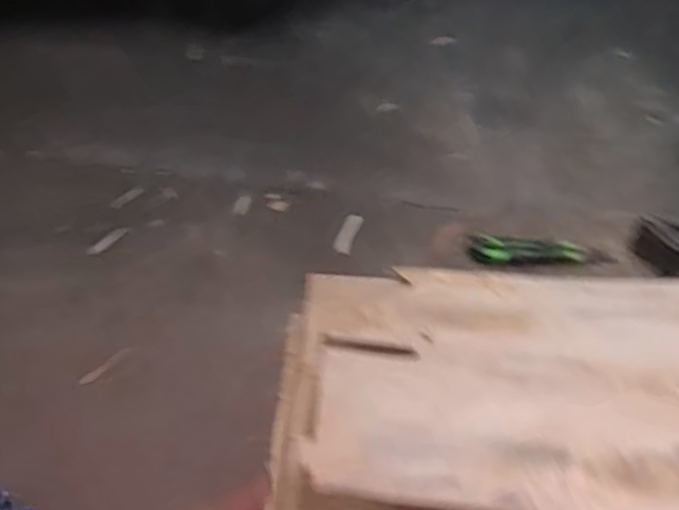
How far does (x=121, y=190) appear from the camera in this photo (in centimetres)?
200.4

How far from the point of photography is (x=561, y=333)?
25.55 inches

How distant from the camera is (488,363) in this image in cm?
60.2

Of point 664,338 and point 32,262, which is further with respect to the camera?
point 32,262

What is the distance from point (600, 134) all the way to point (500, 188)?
42.8 cm

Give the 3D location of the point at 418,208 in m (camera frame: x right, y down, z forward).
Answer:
(0.230, -0.135, 2.063)

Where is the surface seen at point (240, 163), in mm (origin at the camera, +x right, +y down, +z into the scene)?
(-286, -265, 2037)

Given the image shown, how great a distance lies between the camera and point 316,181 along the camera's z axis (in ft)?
6.714

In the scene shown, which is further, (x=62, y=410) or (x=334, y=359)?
(x=62, y=410)

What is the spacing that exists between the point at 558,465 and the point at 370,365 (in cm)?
16.3

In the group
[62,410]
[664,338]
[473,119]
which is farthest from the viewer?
[473,119]

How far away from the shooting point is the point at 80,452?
158.8 cm

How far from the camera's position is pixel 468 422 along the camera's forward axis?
536 mm

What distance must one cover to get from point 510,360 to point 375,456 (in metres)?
0.174

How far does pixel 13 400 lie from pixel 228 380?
488mm

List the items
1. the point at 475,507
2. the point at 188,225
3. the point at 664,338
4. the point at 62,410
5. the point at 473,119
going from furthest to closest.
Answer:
the point at 473,119
the point at 188,225
the point at 62,410
the point at 664,338
the point at 475,507

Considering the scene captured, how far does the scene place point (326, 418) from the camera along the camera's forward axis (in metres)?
0.530

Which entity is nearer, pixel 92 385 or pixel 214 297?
pixel 92 385

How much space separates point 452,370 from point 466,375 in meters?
0.012

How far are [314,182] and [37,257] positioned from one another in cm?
77.0

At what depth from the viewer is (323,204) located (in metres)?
1.996

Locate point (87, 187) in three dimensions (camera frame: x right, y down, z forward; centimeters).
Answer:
(-72.2, -19.3, 201.2)

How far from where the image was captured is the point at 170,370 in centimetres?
164.0
